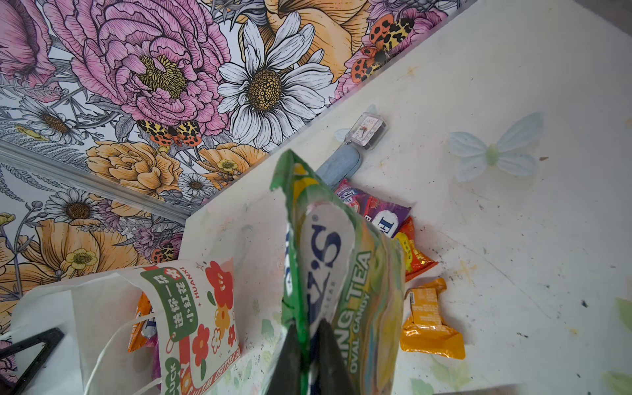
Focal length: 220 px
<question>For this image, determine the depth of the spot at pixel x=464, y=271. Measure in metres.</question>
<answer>The spot at pixel x=464, y=271 lies at roughly 0.279 meters from the camera.</answer>
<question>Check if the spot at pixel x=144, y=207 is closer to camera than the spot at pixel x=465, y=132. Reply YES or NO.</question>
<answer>NO.</answer>
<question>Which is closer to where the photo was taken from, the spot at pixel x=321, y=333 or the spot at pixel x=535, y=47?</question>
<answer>Depth-wise, of the spot at pixel x=321, y=333 and the spot at pixel x=535, y=47, the nearer is the spot at pixel x=321, y=333.</answer>
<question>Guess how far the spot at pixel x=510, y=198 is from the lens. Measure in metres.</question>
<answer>From the viewpoint of this photo, the spot at pixel x=510, y=198 is 0.276 meters away.</answer>
